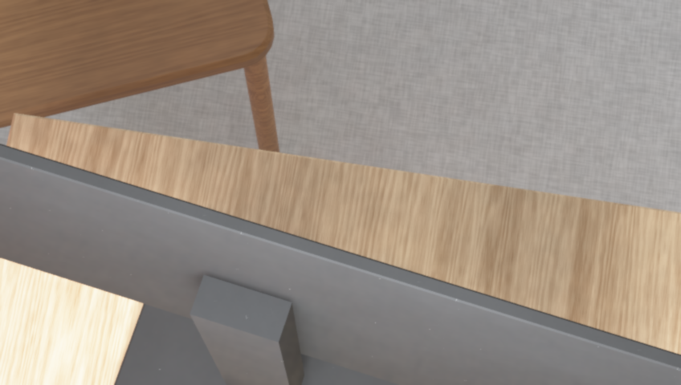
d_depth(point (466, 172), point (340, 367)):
95 centimetres
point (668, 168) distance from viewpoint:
206 centimetres
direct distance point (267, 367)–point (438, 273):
23 centimetres
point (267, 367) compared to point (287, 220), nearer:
point (267, 367)
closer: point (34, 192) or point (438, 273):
point (34, 192)
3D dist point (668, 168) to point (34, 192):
142 centimetres
